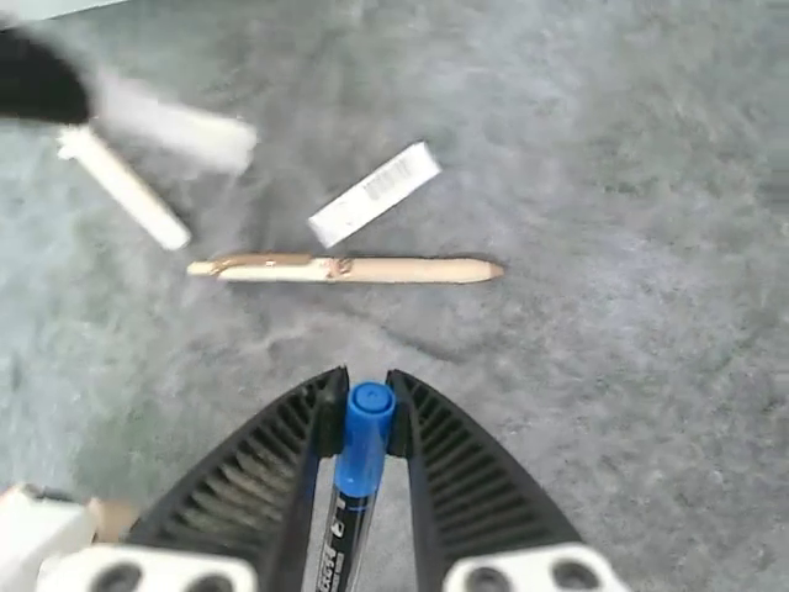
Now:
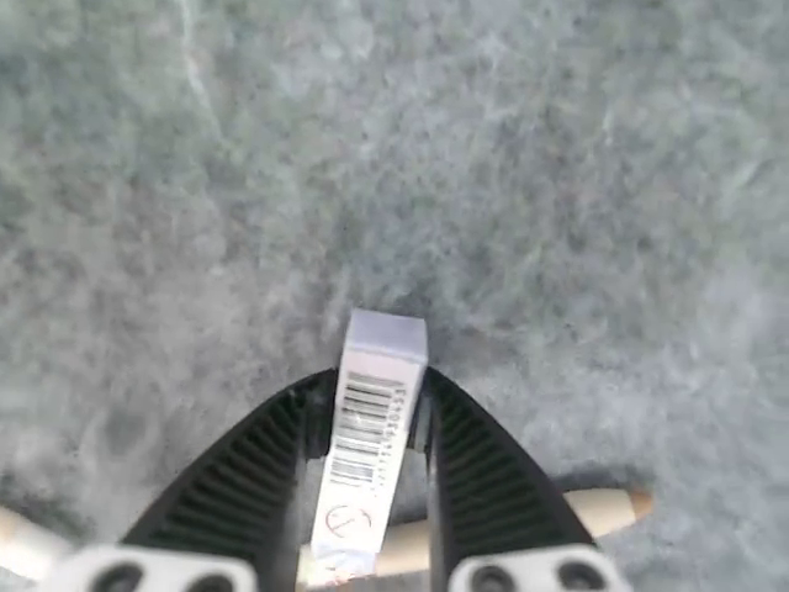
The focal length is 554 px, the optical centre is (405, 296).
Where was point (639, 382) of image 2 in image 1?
[513, 222]
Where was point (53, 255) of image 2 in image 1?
[257, 75]
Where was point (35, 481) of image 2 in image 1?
[184, 196]
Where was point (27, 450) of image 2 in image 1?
[190, 176]
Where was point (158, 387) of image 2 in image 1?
[277, 159]
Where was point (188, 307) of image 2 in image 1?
[310, 120]
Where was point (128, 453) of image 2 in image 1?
[245, 192]
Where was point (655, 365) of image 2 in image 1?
[522, 214]
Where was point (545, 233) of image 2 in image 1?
[488, 131]
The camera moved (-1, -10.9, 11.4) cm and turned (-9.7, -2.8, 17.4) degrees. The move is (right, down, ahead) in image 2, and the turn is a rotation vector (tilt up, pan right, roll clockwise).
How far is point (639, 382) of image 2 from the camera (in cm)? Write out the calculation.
Match in image 1: (513, 222)
Lens distortion: small
With the camera's turn undone = (513, 222) rotated by (9.7, 2.8, -17.4) degrees = (503, 88)
Shift in y = 88 - 382 = -294 px
Pixels from centre = 88 - 296 = -208 px
Depth = (focal length * move down - pixels from centre * move ahead) / shift = (554 * (-10.9) - (-208) * 11.4) / (-294) = (-6038.6 - (-2371.2)) / (-294) = -3667.4 / (-294) = 12.5 cm
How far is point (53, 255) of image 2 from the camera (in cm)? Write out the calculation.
Match in image 1: (257, 75)
Lens distortion: small
With the camera's turn undone = (257, 75) rotated by (9.7, 2.8, -17.4) degrees = (197, 19)
Shift in y = 19 - 255 = -236 px
Pixels from centre = 19 - 296 = -277 px
Depth = (focal length * move down - pixels from centre * move ahead) / shift = (554 * (-10.9) - (-277) * 11.4) / (-236) = (-6038.6 - (-3157.8)) / (-236) = -2880.8 / (-236) = 12.2 cm
